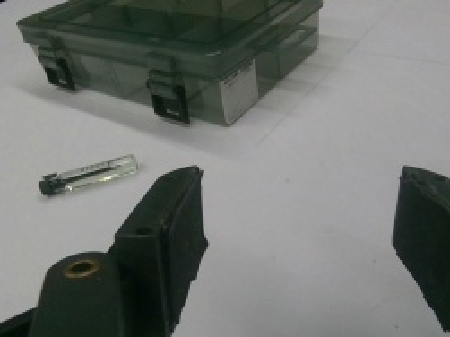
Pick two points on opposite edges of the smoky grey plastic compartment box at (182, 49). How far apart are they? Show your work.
Physical size ≈ 21.5 cm
Endpoints: (24, 39), (307, 57)
Size in pixels = √((307 - 24)² + (57 - 39)²) = 284 px
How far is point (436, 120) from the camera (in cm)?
22.6
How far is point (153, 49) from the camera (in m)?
0.23
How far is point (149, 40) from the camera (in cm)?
23.6
